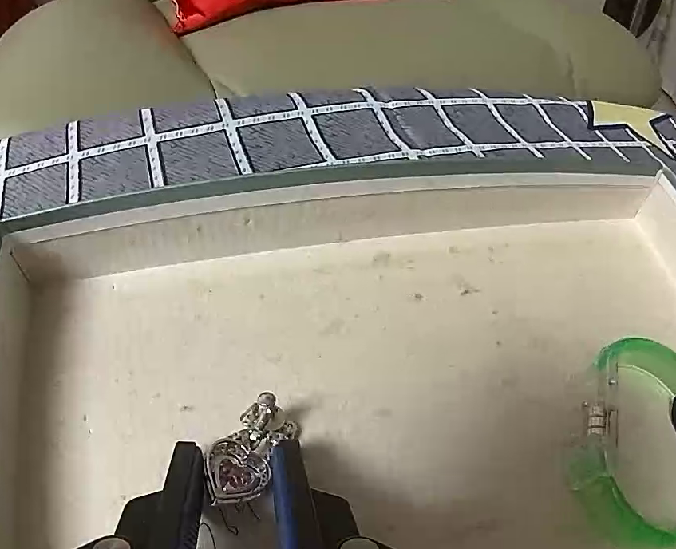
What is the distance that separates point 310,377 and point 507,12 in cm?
73.9

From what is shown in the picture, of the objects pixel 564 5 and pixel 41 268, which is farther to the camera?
pixel 564 5

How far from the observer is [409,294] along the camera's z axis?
0.566ft

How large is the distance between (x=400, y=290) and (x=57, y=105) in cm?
36.2

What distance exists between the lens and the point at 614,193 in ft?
0.68

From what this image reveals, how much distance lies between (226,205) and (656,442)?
176 millimetres

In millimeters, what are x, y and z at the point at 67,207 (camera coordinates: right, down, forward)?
(-87, -24, 142)

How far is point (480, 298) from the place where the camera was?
0.575 ft

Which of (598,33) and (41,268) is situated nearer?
(41,268)

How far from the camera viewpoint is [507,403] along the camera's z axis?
149 millimetres

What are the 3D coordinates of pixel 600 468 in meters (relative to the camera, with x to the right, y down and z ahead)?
(0.082, 0.054, 0.125)

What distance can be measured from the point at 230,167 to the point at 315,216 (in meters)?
0.07

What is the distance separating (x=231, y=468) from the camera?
0.12 meters

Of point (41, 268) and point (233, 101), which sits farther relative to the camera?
point (233, 101)

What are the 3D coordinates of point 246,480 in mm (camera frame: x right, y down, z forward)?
(-23, 54, 119)

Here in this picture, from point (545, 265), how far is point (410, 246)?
5.9cm

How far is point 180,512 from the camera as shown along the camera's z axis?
0.08 metres

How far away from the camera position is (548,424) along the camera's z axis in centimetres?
14.6

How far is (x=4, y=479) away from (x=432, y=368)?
5.22 inches

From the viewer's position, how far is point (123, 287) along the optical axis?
159 millimetres

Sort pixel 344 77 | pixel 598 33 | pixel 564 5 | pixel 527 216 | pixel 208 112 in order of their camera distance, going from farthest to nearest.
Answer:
1. pixel 564 5
2. pixel 598 33
3. pixel 344 77
4. pixel 208 112
5. pixel 527 216

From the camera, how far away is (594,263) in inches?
7.87

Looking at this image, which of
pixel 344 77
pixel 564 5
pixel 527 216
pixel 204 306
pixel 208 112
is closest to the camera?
pixel 204 306
